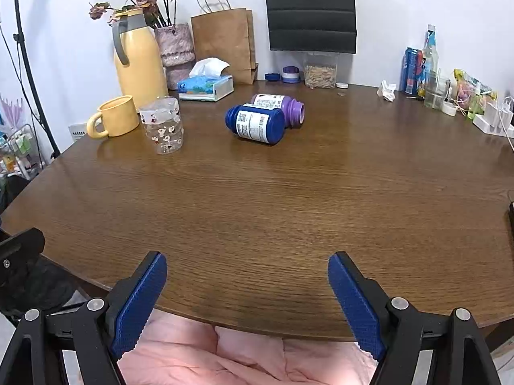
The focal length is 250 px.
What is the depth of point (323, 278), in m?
0.221
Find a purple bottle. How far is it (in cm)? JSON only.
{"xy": [292, 109], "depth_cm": 43.8}
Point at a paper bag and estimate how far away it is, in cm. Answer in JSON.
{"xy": [223, 34], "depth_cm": 69.1}
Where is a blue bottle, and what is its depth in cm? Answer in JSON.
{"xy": [263, 125], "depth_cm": 39.4}
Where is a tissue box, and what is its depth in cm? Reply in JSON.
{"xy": [200, 87], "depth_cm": 62.9}
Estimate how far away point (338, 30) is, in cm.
54.0
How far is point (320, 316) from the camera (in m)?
0.190
